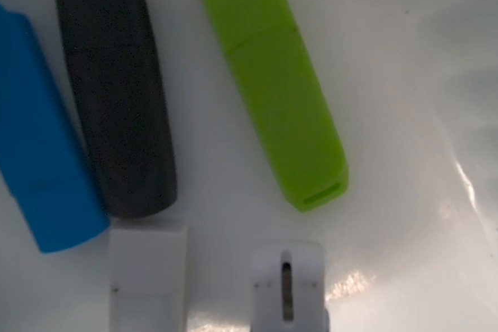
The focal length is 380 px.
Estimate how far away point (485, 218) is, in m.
0.11
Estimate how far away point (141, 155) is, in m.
0.09
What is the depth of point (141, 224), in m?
0.10
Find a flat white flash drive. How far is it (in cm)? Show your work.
Position in the image: (150, 323)
Endpoints: (109, 326), (185, 326)
Size in pixels = 185 - 109 = 76 px
Real size: about 2.0 cm
Distance from the camera = focal length * real size / size in pixels = 380 * 2.0 / 76 = 10.0 cm
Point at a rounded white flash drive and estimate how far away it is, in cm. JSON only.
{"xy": [288, 305], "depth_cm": 8.4}
